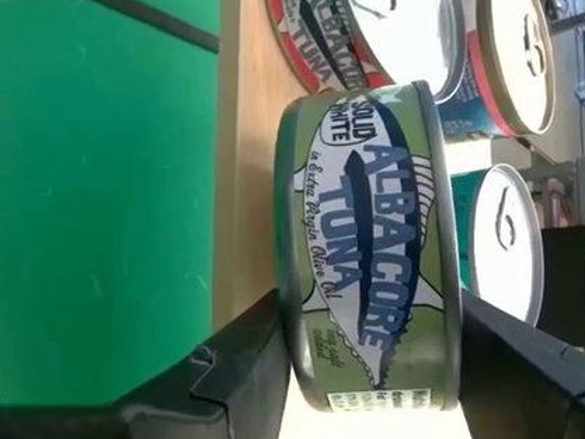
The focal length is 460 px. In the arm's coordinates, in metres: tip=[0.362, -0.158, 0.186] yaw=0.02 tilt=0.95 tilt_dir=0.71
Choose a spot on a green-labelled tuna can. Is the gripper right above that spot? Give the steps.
Green-labelled tuna can: pixel (372, 244)
Going straight down, the gripper lands at: (82, 314)
Offset right in the picture ≈ -0.020 m (measured in the arm's xy plane; from this camera angle, the point appears right of the landing spot)
Offset up in the picture ≈ 0.012 m
Picture right, in the arm's axes = (cos(yaw), sin(yaw)) = (cos(0.02), sin(0.02)) = (1.000, 0.020)
Picture up, in the arm's axes = (-sin(yaw), cos(yaw)) = (-0.020, 1.000)
Move = offset right × picture right + offset up × picture up = -0.020 × (1.000, 0.020) + 0.012 × (-0.020, 1.000) = (-0.020, 0.012) m
Goal = tip + move = (0.362, -0.158) + (-0.020, 0.012) = (0.342, -0.146) m
Length of the move = √((-0.020)² + 0.012²) = 0.023 m
Lined up (within 0.02 m)? 0.023 ≥ 0.02, so no
